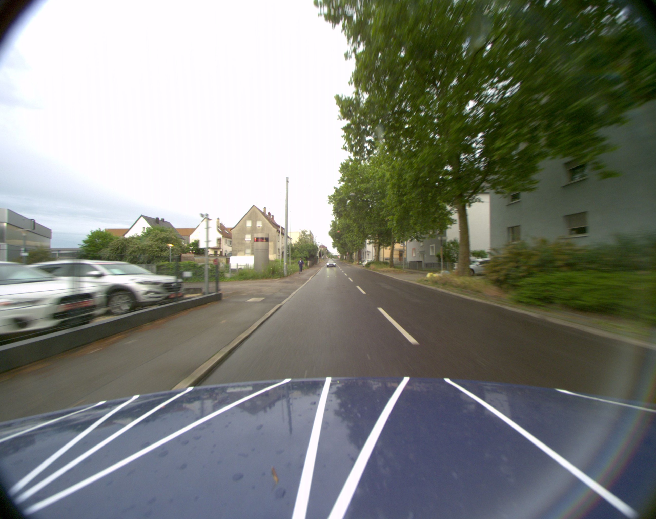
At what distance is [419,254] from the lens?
38.2 metres

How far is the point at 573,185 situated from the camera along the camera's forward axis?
36.2ft

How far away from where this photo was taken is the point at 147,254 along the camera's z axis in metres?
38.5

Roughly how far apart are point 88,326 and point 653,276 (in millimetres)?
11779

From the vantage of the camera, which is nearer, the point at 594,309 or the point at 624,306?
the point at 624,306

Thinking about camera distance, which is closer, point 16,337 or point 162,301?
point 16,337

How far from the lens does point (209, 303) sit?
26.2ft

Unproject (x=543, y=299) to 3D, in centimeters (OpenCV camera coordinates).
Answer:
(538, 94, 577)

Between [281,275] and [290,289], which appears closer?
[290,289]

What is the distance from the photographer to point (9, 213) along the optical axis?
99.9 ft

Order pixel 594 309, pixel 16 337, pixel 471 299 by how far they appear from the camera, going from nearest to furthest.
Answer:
pixel 16 337, pixel 594 309, pixel 471 299

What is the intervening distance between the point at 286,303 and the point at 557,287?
8146 millimetres

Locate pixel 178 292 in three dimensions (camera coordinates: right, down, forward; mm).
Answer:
(-4294, 872, 6549)

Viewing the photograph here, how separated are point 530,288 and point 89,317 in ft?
34.1

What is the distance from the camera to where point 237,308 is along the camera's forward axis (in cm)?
799

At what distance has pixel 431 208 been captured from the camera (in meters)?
13.9

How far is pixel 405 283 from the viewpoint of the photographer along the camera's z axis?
49.2 ft

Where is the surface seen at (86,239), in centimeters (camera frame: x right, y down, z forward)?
(-5255, -498, 4985)

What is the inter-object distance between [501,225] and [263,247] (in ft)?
60.3

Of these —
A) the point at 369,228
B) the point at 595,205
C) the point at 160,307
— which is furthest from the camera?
the point at 369,228

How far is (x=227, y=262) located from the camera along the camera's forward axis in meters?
40.7

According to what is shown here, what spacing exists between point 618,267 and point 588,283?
58 cm

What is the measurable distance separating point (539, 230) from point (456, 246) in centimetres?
1121
